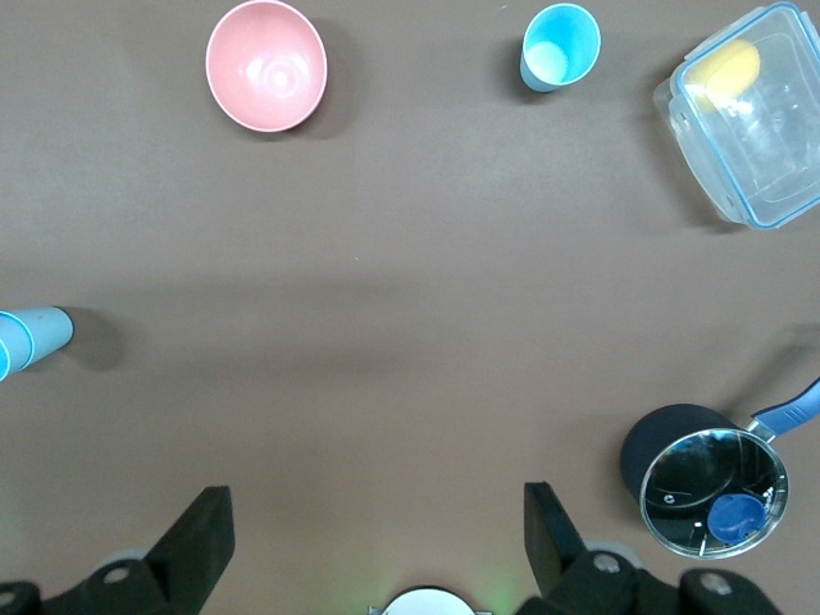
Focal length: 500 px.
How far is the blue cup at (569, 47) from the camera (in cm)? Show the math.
True span ≈ 8.6 cm
Edges: (523, 47), (600, 47)
Apparent span = 600 − 523 = 77 px
Depth = focal length × true span / apparent span = 500 × 8.6 / 77 = 55.8 cm
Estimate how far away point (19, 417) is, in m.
0.697
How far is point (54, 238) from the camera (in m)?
0.640
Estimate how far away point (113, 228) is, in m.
0.634
